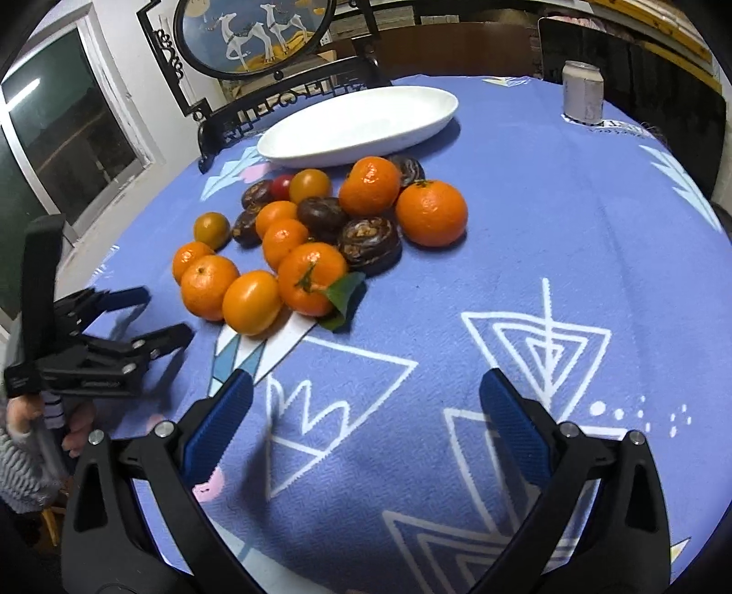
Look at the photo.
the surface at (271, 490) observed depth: 0.103 meters.
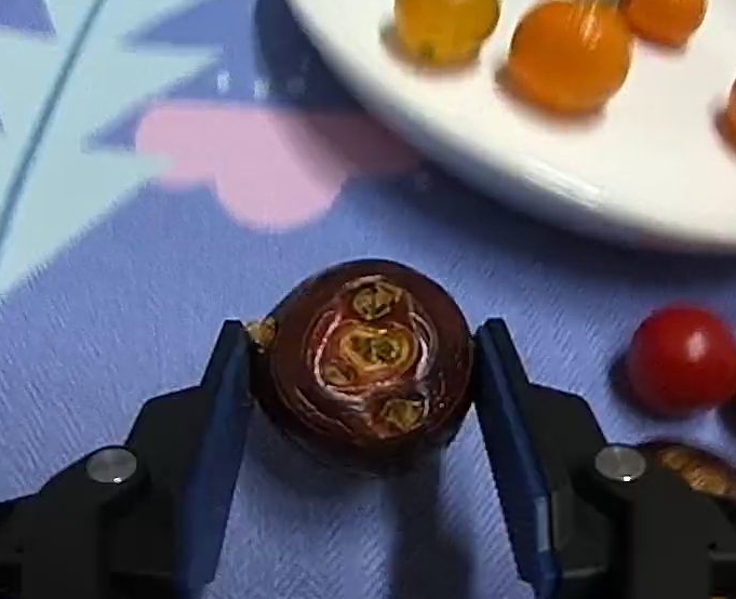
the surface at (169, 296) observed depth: 0.163 meters.
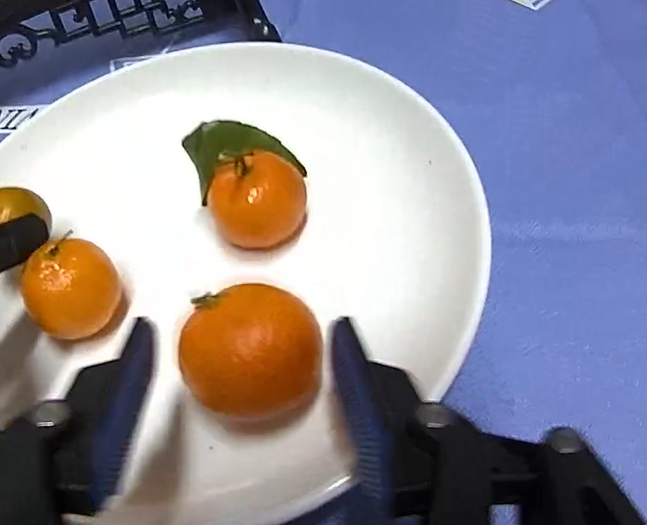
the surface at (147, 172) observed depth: 0.226 meters.
